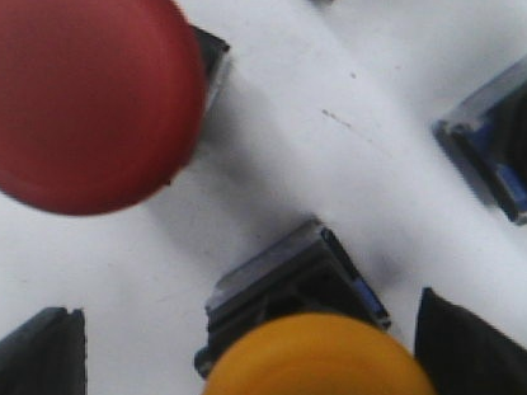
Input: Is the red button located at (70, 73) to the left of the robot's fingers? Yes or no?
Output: Yes.
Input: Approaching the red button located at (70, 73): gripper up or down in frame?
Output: Up.
